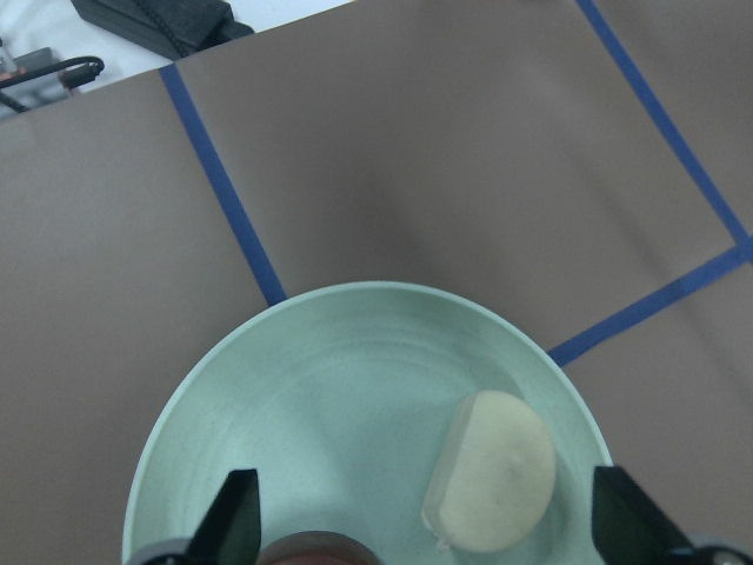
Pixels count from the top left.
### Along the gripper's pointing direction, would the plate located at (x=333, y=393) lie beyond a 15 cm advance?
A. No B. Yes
A.

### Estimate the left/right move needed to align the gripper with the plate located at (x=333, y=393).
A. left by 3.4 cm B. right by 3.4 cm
A.

